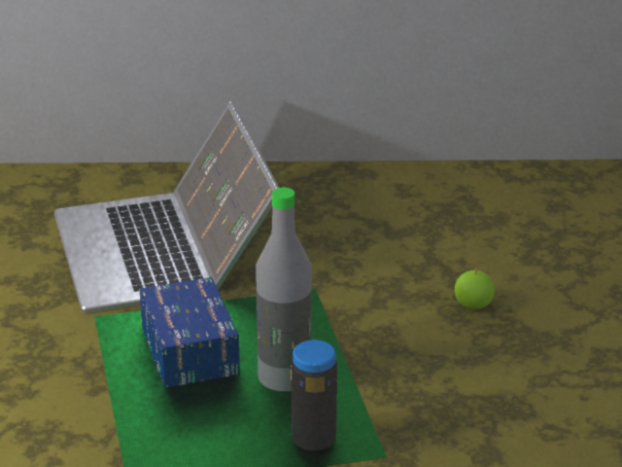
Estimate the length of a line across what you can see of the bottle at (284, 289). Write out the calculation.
True size ~ 7.3 cm
Opposite edges: (257, 289), (310, 289)
Size in the image = 310 - 257 = 53 px
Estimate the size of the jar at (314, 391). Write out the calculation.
True size ~ 15.2 cm
Opposite edges: (314, 341), (314, 450)
Size in the image = 450 - 341 = 109 px
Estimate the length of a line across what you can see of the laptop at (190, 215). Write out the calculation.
True size ~ 35.3 cm
Opposite edges: (75, 287), (268, 168)
Size in the image = sqrt((268 - 75)**2 + (287 - 168)**2) = 227 px
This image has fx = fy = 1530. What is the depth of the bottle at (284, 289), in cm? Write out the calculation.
Distance = focal length * true size / size in the image = 1530 * 7.3 / 53 = 210.7 cm
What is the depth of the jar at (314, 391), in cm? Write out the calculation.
Distance = focal length * true size / size in the image = 1530 * 15.2 / 109 = 213.4 cm
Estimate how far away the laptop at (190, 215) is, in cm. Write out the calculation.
Distance = focal length * true size / size in the image = 1530 * 35.3 / 227 = 237.9 cm
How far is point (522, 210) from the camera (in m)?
2.588
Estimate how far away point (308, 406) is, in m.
1.999
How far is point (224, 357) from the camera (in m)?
2.165
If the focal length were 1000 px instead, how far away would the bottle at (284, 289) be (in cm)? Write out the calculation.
Distance = focal length * true size / size in the image = 1000 * 7.3 / 53 = 137.7 cm
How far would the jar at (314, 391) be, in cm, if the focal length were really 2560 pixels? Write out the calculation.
Distance = focal length * true size / size in the image = 2560 * 15.2 / 109 = 357.0 cm
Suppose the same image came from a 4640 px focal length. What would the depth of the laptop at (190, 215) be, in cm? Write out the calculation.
Distance = focal length * true size / size in the image = 4640 * 35.3 / 227 = 721.6 cm
